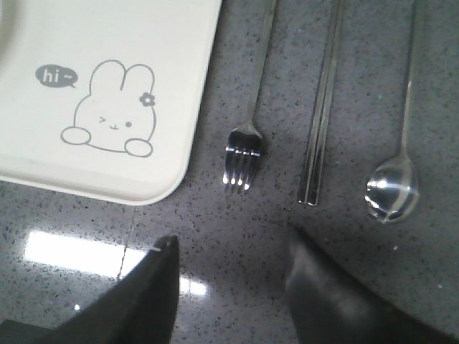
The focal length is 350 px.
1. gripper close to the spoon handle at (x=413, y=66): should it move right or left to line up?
right
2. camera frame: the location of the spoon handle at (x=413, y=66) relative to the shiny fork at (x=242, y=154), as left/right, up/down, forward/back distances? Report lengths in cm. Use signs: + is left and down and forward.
-13, -7, 2
